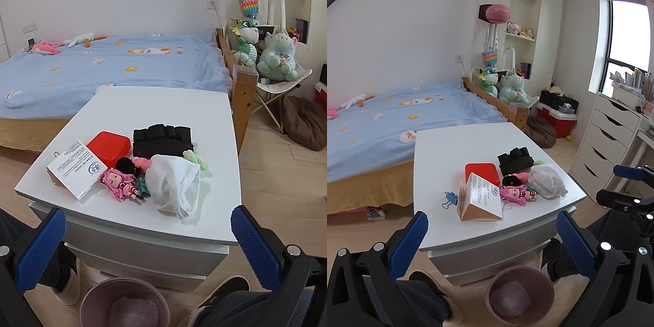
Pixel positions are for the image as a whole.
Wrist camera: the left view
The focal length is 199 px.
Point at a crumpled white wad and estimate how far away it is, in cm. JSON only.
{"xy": [174, 181], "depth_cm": 21.2}
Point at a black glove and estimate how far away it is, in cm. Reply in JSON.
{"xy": [161, 139], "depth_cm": 28.8}
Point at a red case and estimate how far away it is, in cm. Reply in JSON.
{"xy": [110, 144], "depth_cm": 31.3}
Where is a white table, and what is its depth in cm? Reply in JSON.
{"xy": [166, 106], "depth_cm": 43.1}
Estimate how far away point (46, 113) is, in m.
0.695
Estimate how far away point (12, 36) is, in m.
1.647
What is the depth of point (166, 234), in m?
0.221
